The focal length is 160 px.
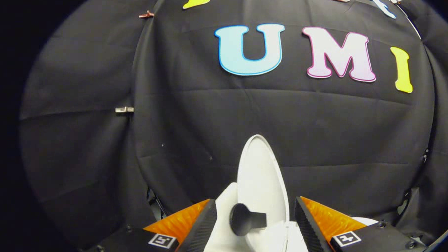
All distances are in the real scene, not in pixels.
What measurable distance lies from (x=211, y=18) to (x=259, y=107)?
0.62 meters

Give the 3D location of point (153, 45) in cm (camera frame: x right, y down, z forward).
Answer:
(-44.0, -53.5, 77.8)

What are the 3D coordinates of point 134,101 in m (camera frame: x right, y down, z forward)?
(-0.507, -0.156, 0.801)

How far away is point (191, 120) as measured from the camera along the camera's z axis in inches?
30.30

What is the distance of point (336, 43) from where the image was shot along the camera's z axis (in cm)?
52.5

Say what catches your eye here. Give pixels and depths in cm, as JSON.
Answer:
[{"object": "black cloth wall", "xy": [183, 113], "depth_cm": 77.8}]

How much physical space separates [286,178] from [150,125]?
758 mm

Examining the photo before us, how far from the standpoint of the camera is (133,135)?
832 millimetres

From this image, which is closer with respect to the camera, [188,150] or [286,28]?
[286,28]

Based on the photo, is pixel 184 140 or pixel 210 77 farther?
pixel 184 140

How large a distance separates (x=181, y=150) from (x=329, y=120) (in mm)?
735

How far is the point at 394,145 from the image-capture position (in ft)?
1.54

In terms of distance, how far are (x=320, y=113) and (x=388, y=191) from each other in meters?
0.73

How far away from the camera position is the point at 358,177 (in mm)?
555

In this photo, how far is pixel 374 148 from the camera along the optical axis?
51.7 centimetres

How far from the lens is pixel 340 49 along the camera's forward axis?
52.3cm

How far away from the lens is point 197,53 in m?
0.73
